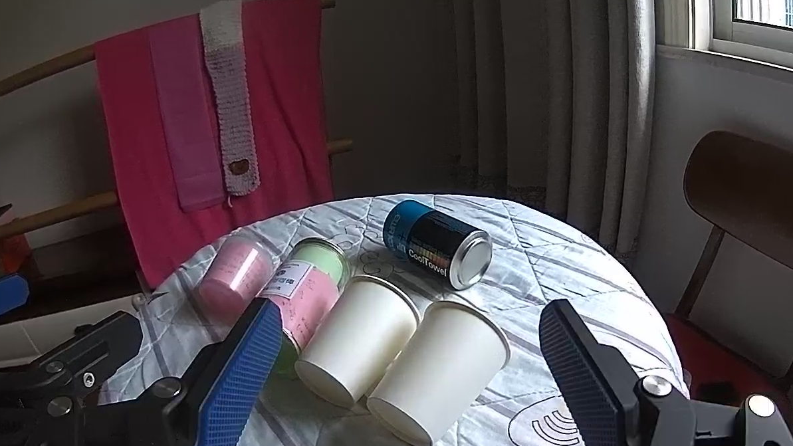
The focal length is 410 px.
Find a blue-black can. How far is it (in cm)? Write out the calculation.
Position in the image: (421, 234)
Edge pixels: (386, 218), (486, 268)
Size in the image = √((486 - 386)² + (268 - 218)²) = 112 px
Physical size ≈ 12.1 cm
Depth = focal length · physical size / size in the image = 410 · 12.1 / 112 = 44.3 cm
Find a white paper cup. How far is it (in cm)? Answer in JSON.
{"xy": [454, 353], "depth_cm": 24.5}
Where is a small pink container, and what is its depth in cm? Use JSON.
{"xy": [244, 264], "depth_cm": 38.4}
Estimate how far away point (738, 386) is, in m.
0.472
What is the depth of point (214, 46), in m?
1.009
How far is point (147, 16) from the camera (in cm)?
112.0
